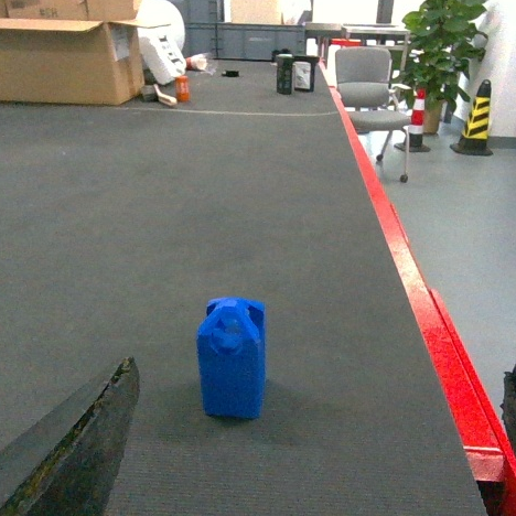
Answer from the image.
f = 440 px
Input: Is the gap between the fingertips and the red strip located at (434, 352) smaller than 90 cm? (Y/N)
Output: Y
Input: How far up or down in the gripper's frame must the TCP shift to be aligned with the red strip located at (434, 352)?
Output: down by 22.7 cm
